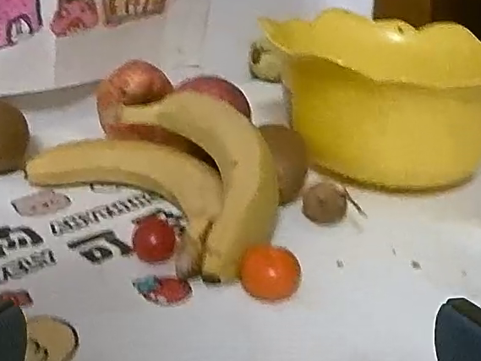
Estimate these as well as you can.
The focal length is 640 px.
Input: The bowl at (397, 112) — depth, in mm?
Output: 397 millimetres.
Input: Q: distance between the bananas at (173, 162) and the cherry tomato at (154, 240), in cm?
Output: 8.0 centimetres.
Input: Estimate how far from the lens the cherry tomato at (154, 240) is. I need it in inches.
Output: 13.9 inches.
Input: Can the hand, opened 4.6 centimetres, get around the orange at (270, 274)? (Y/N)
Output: Y.
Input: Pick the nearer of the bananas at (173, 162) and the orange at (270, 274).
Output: The orange.
